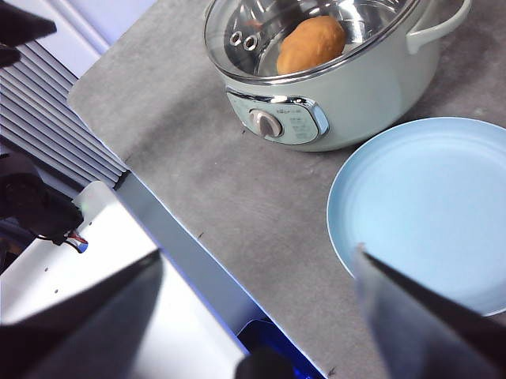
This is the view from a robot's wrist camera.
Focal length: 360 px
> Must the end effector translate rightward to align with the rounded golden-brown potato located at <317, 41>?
Yep
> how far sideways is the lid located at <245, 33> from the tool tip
Left by 0.016m
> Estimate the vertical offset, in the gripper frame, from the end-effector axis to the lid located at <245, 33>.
Up by 0.091m
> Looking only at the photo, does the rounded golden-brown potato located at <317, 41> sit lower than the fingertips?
Nope
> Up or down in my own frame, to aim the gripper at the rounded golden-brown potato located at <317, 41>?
Up
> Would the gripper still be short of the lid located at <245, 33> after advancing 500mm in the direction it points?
Nope
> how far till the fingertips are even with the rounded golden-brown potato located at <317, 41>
~0.296m
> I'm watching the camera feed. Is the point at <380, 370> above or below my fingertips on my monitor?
Below
